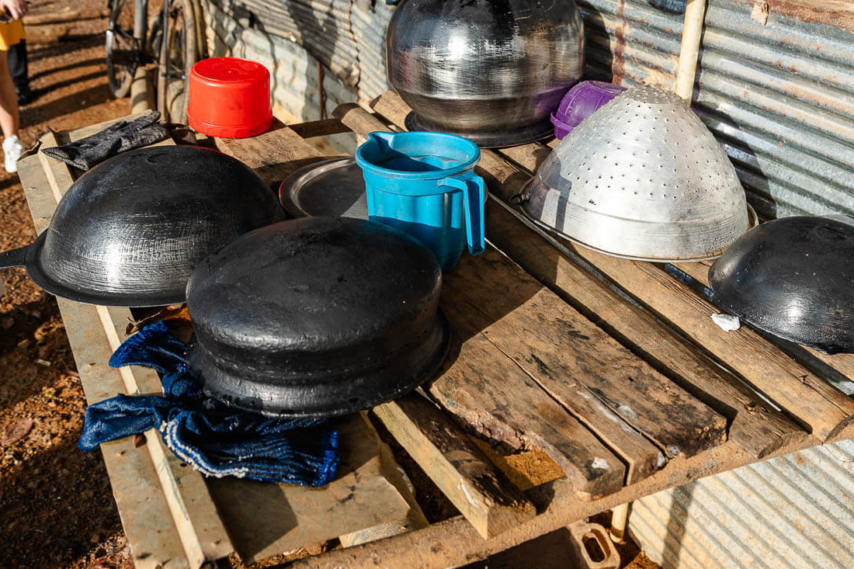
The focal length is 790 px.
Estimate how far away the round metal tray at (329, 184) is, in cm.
261.5
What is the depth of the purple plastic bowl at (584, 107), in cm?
283.2
